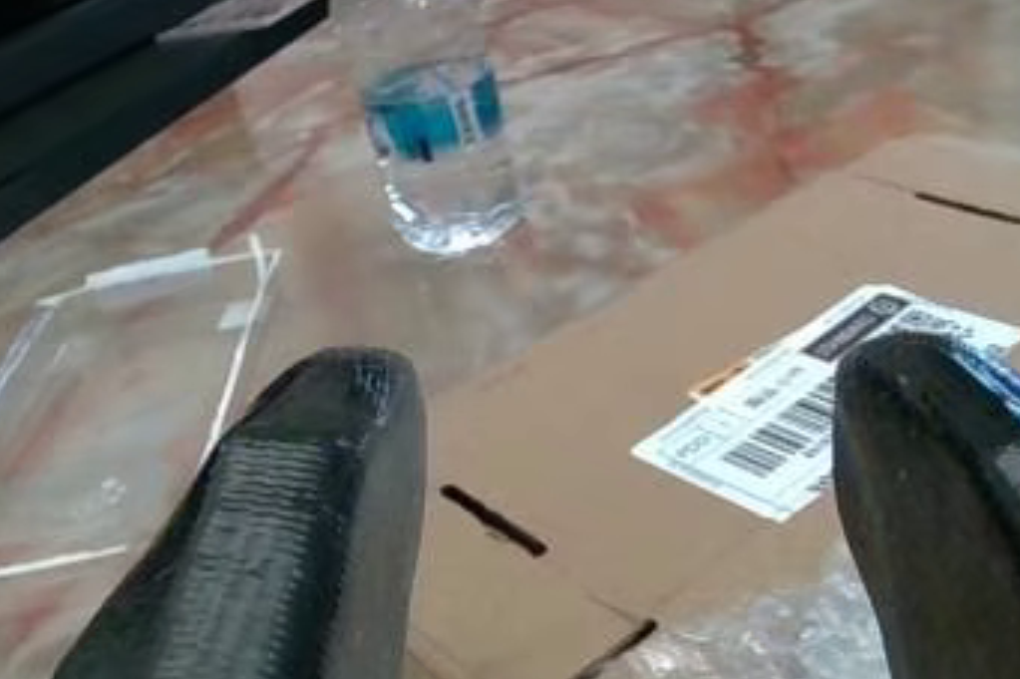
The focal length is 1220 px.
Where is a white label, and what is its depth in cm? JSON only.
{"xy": [749, 444], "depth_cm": 29.5}
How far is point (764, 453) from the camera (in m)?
0.290
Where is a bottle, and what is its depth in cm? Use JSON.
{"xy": [402, 10], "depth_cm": 43.0}
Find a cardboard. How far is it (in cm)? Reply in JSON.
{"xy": [569, 548], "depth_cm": 26.9}
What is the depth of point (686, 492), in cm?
28.2
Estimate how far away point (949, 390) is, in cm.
8.4
